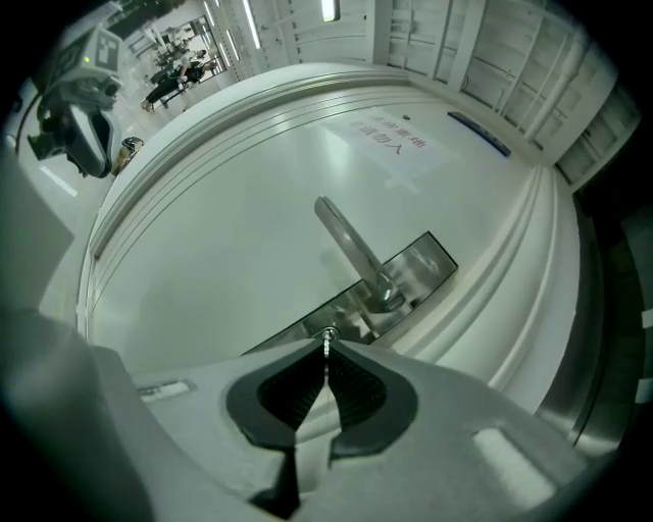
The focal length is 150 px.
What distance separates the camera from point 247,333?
179 mm

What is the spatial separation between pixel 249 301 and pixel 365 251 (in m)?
0.167

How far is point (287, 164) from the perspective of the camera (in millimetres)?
280

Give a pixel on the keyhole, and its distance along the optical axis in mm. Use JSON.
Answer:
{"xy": [328, 333], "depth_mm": 163}

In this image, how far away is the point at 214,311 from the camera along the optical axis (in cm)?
19.3

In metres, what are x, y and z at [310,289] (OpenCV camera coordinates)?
(-0.022, 0.038, 0.193)

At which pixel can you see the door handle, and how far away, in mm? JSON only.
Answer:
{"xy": [347, 240], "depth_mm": 144}

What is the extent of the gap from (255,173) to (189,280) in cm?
24.6

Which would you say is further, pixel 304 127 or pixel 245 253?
pixel 304 127

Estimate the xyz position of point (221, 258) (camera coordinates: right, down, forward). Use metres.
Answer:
(-0.173, -0.002, 0.222)

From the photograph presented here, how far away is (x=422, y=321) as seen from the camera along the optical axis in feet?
0.489

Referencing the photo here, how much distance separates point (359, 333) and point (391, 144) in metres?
0.371

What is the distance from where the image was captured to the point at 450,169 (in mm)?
242

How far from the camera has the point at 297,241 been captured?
21.8cm

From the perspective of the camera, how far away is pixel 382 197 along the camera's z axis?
230 mm

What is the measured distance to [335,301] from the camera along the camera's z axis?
0.177m

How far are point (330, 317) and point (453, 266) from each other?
0.583ft

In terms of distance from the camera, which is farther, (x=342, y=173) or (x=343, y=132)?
(x=343, y=132)

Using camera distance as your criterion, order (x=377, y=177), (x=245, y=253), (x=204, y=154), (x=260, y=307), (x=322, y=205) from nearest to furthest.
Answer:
(x=322, y=205) → (x=260, y=307) → (x=245, y=253) → (x=377, y=177) → (x=204, y=154)
